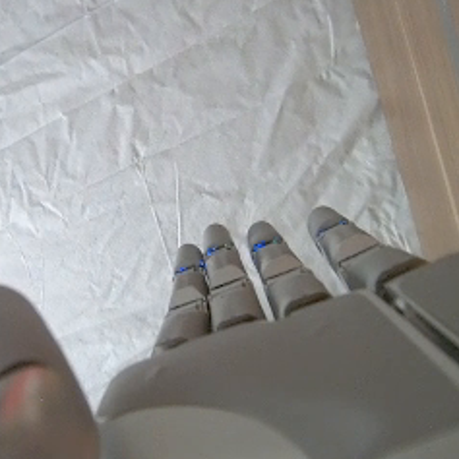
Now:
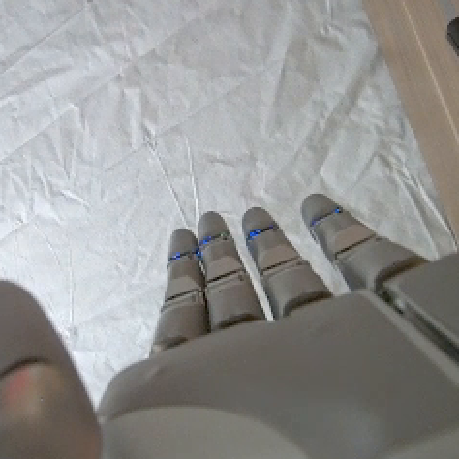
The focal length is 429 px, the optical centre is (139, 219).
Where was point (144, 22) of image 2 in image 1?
[144, 40]
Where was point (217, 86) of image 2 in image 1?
[213, 116]
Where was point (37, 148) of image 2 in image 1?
[20, 153]
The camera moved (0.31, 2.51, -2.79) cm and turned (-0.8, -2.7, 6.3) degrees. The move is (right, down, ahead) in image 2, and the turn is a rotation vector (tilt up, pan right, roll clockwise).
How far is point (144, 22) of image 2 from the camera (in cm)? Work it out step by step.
Same point in image 1: (144, 40)
Lens distortion: small, but non-square pixels can throw off triangulation
Depth by eye ~ 67.7 cm
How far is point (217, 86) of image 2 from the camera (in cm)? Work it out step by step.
Same point in image 1: (213, 116)
Lens distortion: small, but non-square pixels can throw off triangulation
Depth by eye ~ 64.9 cm
